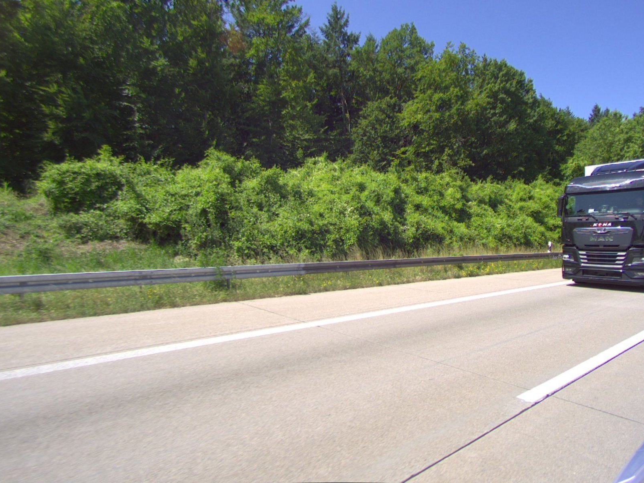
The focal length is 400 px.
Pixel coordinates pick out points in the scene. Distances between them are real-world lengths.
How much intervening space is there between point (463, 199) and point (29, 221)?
73.1 feet

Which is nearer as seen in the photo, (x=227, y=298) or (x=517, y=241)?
(x=227, y=298)

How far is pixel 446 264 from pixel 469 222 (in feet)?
33.6

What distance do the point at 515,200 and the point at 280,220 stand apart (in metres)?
23.1

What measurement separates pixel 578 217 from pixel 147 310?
1239 centimetres

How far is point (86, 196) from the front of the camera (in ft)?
48.7

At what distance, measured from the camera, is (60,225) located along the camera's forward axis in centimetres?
1326

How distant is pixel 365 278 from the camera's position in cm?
1197

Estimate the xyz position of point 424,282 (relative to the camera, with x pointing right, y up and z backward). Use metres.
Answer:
(3.30, -1.26, -12.76)

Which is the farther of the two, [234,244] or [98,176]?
[98,176]

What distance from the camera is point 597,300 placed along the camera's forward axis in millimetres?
9070

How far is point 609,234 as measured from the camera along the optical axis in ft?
37.6

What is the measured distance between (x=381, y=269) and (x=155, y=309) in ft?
24.9

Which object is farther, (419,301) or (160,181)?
(160,181)

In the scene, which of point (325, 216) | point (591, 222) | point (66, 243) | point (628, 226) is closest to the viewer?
point (628, 226)

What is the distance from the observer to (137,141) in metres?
25.9

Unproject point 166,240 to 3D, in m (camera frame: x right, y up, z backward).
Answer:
(-5.70, 0.05, -14.96)

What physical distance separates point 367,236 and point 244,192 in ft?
17.2

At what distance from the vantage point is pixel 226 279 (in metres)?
10.2

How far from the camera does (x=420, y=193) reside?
977 inches

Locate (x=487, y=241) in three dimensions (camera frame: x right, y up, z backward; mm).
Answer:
(9717, -9, -22968)

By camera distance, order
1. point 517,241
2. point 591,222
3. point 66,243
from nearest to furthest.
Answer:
point 591,222 → point 66,243 → point 517,241

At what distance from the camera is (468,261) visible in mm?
16009
